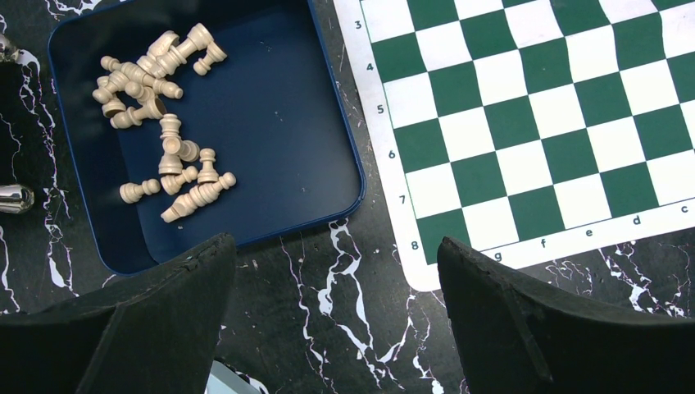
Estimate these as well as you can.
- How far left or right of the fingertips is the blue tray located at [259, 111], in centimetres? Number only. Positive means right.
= -6.4
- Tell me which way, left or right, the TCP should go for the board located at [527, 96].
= right
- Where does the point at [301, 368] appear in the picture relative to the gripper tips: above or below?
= below
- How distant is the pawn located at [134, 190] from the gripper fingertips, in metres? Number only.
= 0.206
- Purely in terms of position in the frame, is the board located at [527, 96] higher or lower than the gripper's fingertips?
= higher
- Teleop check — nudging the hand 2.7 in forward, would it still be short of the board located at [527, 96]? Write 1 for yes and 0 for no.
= 1
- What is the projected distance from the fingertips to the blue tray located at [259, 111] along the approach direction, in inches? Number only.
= 6.2
